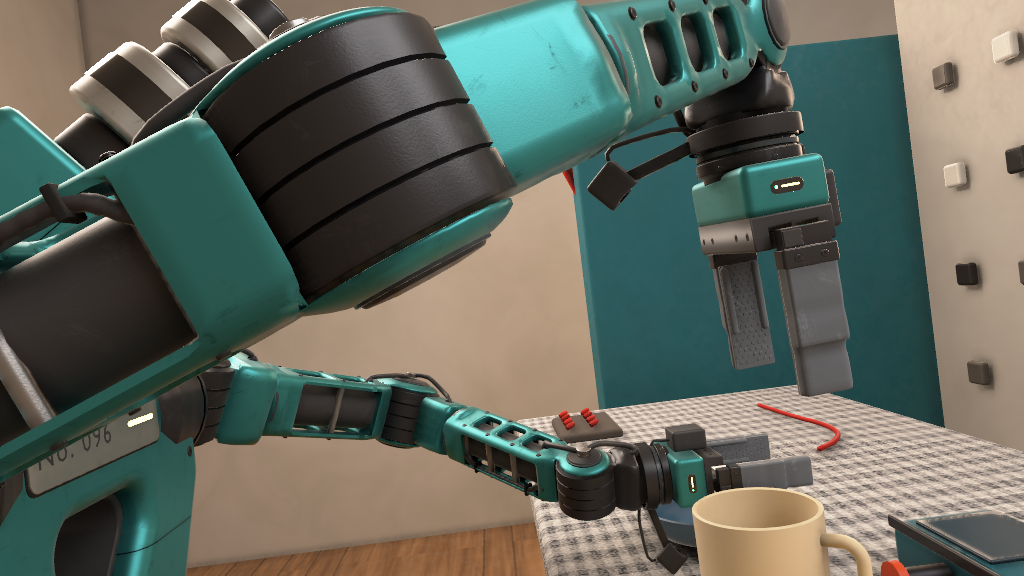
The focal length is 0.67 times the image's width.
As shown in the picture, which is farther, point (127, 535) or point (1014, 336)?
point (1014, 336)

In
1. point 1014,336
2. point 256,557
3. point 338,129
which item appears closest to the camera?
point 338,129

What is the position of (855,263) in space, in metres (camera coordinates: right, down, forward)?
(0.948, -0.068, 1.915)

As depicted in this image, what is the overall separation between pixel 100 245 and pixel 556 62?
6.52 inches

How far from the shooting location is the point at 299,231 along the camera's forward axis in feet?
0.672

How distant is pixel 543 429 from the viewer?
61.90 inches

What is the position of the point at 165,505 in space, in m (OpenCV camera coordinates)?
(-0.273, 0.171, 0.546)

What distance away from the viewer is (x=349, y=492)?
3053mm

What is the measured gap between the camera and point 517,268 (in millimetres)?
3083

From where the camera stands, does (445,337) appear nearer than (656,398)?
No

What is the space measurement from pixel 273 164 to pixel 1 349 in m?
0.102

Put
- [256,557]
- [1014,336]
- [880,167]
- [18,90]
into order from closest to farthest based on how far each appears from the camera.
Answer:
1. [1014,336]
2. [880,167]
3. [18,90]
4. [256,557]

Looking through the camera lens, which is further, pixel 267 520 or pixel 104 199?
pixel 267 520

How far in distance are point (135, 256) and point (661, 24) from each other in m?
0.242

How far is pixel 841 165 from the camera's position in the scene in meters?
1.915

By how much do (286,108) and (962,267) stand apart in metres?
1.901

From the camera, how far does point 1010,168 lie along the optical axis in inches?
59.39

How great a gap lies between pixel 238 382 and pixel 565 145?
22.24 inches

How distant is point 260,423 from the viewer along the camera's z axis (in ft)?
2.387

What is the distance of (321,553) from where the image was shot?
3.011 metres

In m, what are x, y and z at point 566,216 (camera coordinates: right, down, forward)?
(0.243, -0.319, 3.092)

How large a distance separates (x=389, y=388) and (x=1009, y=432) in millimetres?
1550

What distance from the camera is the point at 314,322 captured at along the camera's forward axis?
120.09 inches
